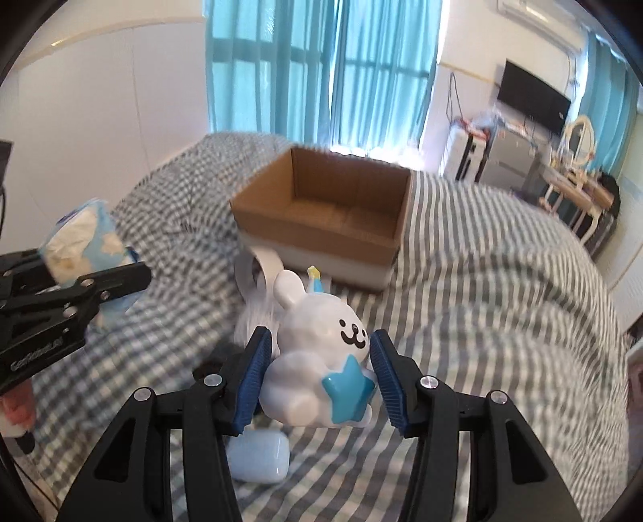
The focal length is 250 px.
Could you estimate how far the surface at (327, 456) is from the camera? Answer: The z-distance from the camera to the surface at (327, 456) is 15.1 cm.
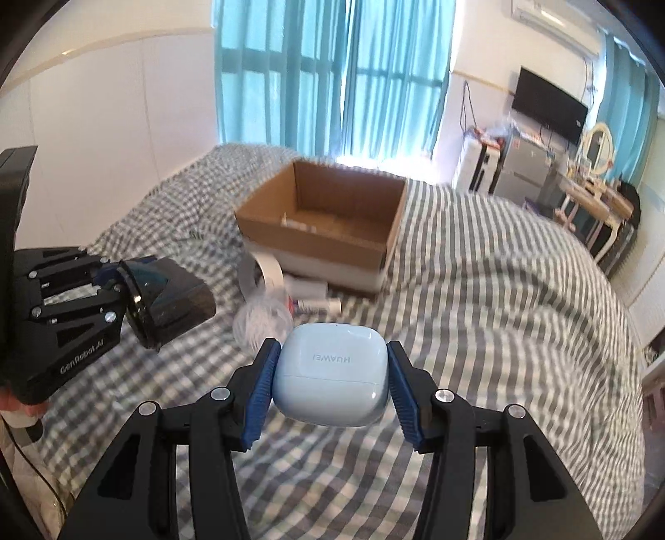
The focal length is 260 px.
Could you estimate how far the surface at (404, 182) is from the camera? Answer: The z-distance from the camera to the surface at (404, 182) is 40.7 cm.
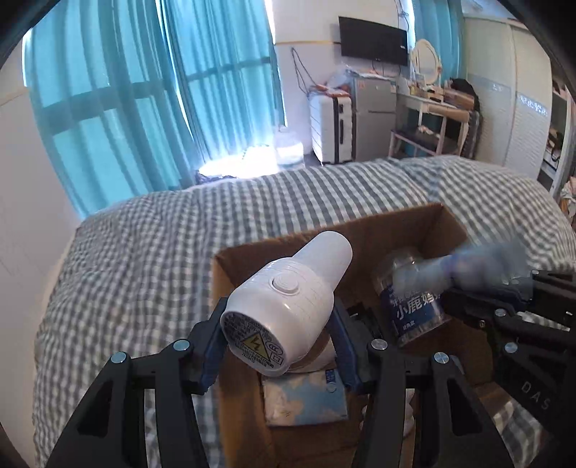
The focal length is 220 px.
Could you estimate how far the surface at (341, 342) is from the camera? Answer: The z-distance from the camera to the surface at (341, 342) is 8.2 cm.
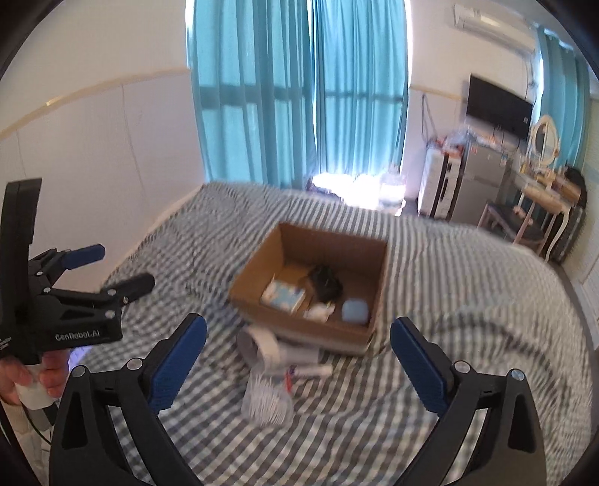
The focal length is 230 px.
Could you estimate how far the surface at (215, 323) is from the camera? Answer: The z-distance from the camera to the surface at (215, 323) is 38.8 cm.
